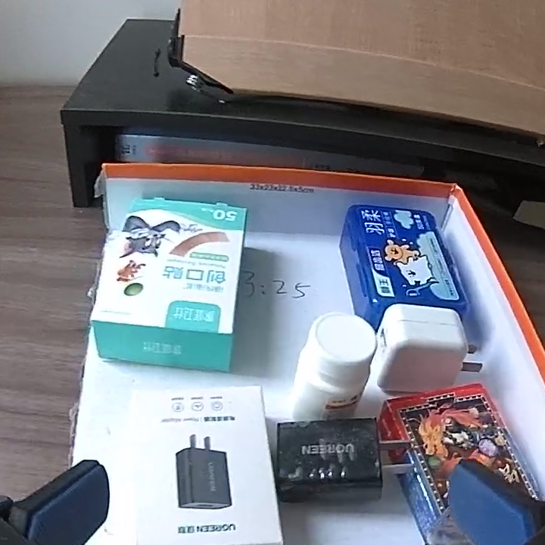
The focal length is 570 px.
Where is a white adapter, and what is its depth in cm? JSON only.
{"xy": [419, 344], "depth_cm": 26.5}
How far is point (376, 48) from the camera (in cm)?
33.8
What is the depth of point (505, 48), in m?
0.343
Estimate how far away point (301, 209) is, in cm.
35.5
